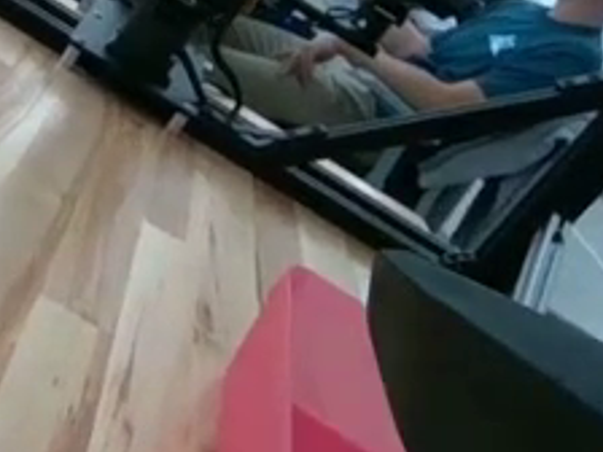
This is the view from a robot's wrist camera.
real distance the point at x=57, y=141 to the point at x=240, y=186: 7.9 inches.
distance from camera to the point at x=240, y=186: 29.0 inches.
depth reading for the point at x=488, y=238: 32.9 inches.
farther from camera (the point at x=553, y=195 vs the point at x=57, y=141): The point at x=553, y=195.
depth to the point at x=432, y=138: 31.2 inches.
